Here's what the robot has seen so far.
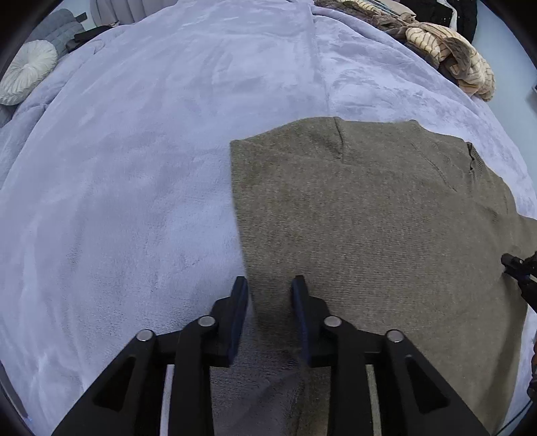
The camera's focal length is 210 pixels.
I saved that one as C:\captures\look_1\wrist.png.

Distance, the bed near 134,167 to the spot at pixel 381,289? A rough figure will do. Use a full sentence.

Taking depth into account, the bed near 134,167 and the spot at pixel 381,289 are 214 millimetres apart.

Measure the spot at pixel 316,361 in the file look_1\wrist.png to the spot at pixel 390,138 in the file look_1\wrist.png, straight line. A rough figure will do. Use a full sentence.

Between the spot at pixel 316,361 in the file look_1\wrist.png and the spot at pixel 390,138 in the file look_1\wrist.png, the distance is 205 millimetres.

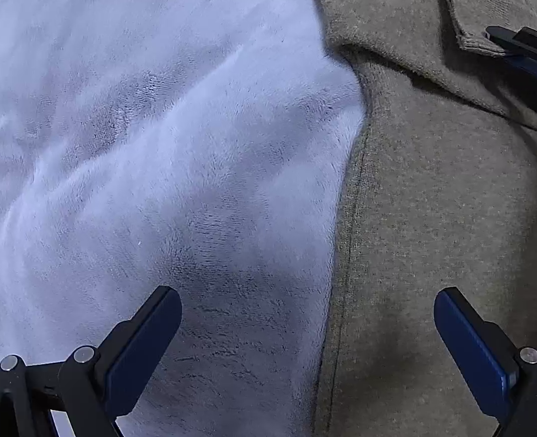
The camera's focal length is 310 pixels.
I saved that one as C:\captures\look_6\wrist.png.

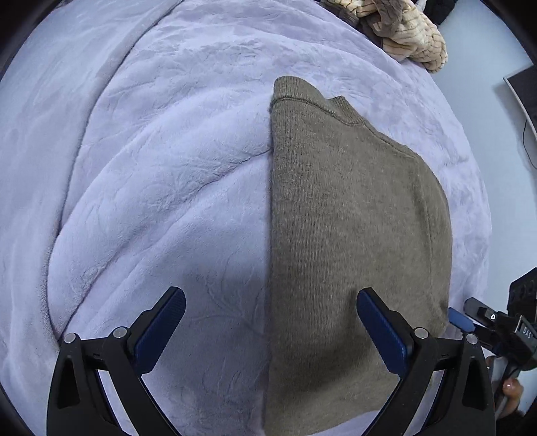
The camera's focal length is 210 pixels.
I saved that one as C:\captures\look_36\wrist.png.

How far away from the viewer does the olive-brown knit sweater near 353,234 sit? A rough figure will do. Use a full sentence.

The distance from the camera to the olive-brown knit sweater near 353,234 is 138 millimetres.

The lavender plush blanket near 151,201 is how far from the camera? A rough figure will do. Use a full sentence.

The lavender plush blanket near 151,201 lies at roughly 133 millimetres from the camera.

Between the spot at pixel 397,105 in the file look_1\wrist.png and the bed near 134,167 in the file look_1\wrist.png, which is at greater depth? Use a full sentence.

Between the spot at pixel 397,105 in the file look_1\wrist.png and the bed near 134,167 in the file look_1\wrist.png, the more distant from the lens is the spot at pixel 397,105 in the file look_1\wrist.png.

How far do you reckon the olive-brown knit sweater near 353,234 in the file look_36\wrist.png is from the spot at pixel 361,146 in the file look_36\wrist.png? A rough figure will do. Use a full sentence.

A string stretched from the olive-brown knit sweater near 353,234 in the file look_36\wrist.png to the spot at pixel 361,146 in the file look_36\wrist.png would measure 91 millimetres.

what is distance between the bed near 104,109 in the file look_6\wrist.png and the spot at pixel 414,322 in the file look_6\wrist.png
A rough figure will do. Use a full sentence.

In the real scene, the bed near 104,109 in the file look_6\wrist.png and the spot at pixel 414,322 in the file look_6\wrist.png are separated by 217 millimetres, point to point.

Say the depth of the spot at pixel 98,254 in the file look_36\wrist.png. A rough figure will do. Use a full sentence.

From the lens, the spot at pixel 98,254 in the file look_36\wrist.png is about 113 millimetres away.

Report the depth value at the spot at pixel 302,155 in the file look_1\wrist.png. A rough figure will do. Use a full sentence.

Judging by eye, the spot at pixel 302,155 in the file look_1\wrist.png is 159 millimetres from the camera.

